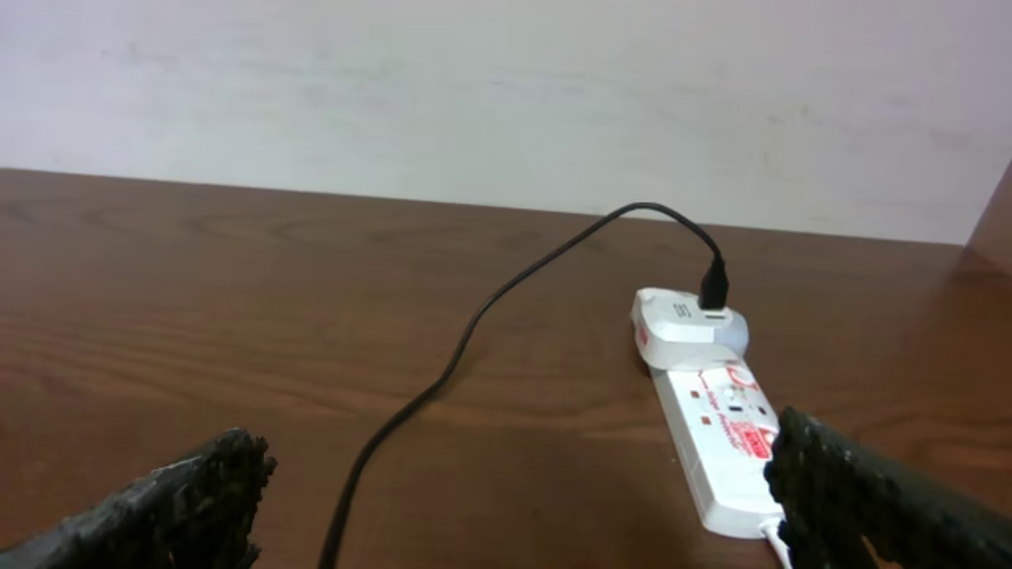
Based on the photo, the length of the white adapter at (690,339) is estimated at 156 millimetres.
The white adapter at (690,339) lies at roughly 328 millimetres from the camera.
